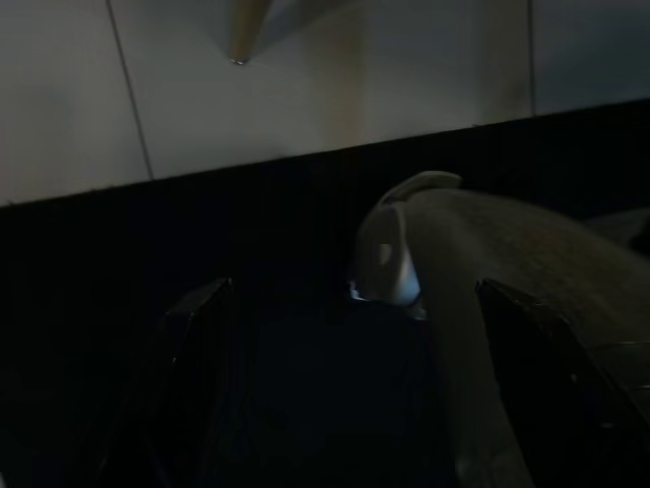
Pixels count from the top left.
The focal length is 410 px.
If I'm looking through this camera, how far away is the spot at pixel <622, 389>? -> 0.069 m
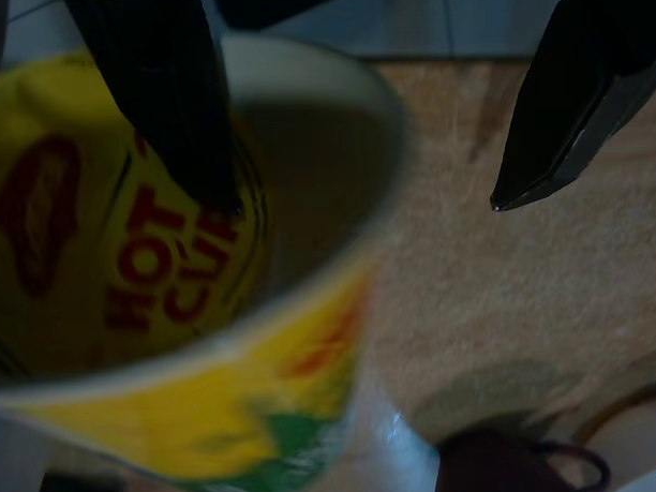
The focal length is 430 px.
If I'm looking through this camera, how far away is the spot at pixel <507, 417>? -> 0.299 m
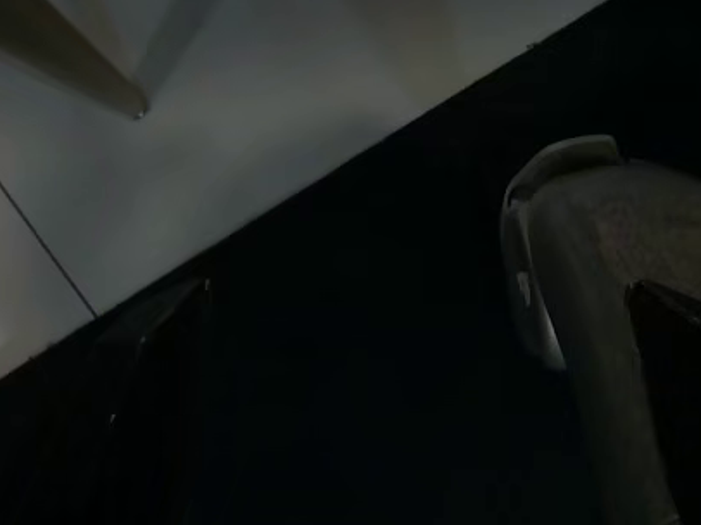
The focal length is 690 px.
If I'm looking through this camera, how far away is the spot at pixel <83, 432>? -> 0.074 m
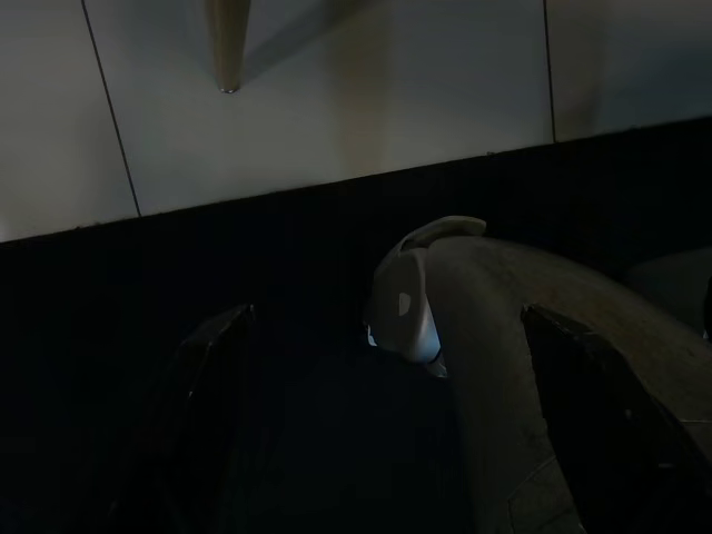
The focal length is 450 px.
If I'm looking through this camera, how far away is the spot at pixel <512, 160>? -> 0.514 m
